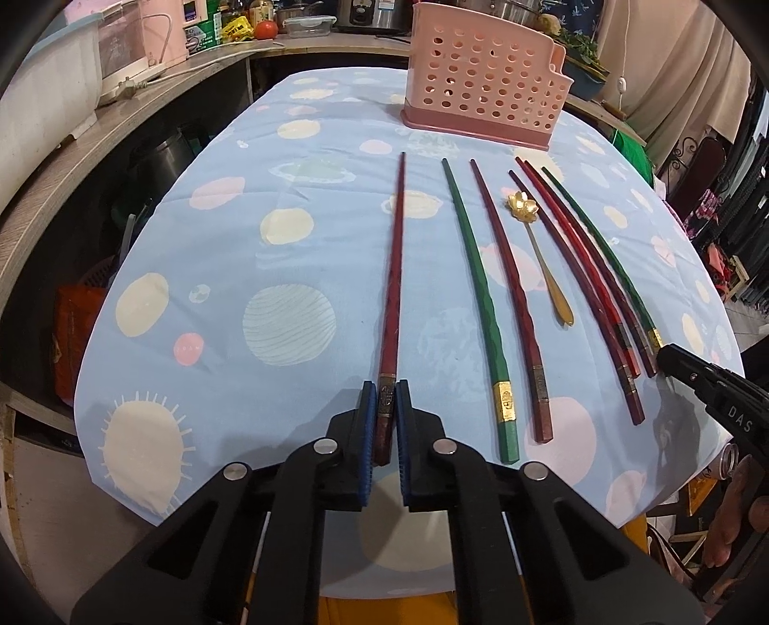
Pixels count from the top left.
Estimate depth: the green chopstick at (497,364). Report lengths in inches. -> approximately 5.5 inches
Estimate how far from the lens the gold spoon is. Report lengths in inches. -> approximately 8.0 inches
